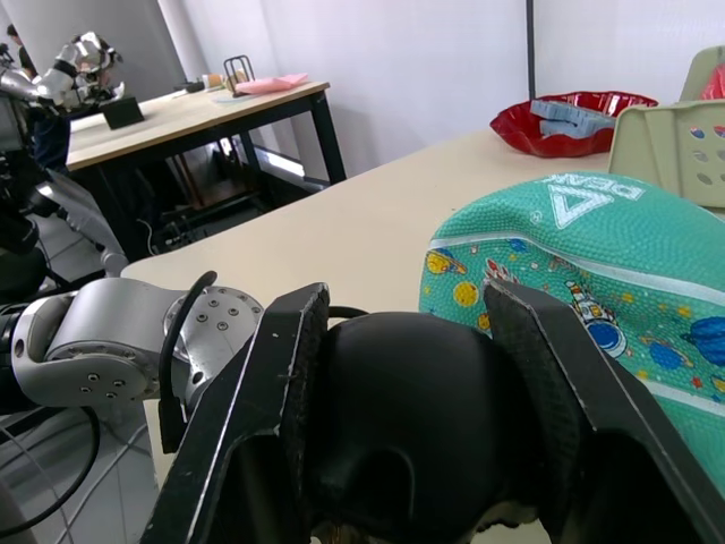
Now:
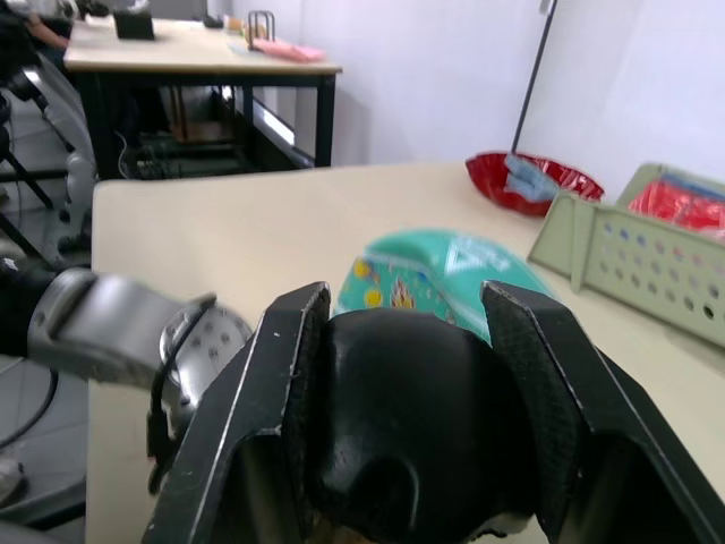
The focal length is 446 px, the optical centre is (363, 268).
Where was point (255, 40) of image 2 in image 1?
[237, 86]
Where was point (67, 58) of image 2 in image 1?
[70, 161]
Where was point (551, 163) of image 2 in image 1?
[582, 94]
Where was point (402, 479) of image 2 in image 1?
on the gripper
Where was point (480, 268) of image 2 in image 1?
[605, 203]
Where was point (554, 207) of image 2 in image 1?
[620, 127]
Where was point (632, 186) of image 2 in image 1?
[693, 81]
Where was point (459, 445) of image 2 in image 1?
on the gripper
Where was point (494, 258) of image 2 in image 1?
[617, 186]
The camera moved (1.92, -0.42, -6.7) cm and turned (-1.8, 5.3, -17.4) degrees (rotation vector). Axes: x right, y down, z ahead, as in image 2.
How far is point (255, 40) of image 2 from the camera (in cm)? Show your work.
Match in image 1: (237, 86)
Lens distortion: small
Corrected for the turn = (237, 86) rotated by (1.8, -5.3, 17.4) degrees = (255, 28)
Parallax in y = 28 - 40 = -12 px
Pixels from centre = 28 - 268 = -240 px
Depth = (focal length * move down - pixels from centre * move ahead) / parallax = (446 * (-0.42) - (-240) * (-6.7)) / (-12) = (-187.32 - 1608) / (-12) = -1795.32 / (-12) = 149.6 cm
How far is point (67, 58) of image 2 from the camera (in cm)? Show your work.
Match in image 1: (70, 161)
Lens distortion: small
Corrected for the turn = (70, 161) rotated by (1.8, -5.3, 17.4) degrees = (56, 43)
Parallax in y = 43 - 58 = -15 px
Pixels from centre = 43 - 268 = -225 px
Depth = (focal length * move down - pixels from centre * move ahead) / parallax = (446 * (-0.42) - (-225) * (-6.7)) / (-15) = (-187.32 - 1507.5) / (-15) = -1694.82 / (-15) = 113.0 cm
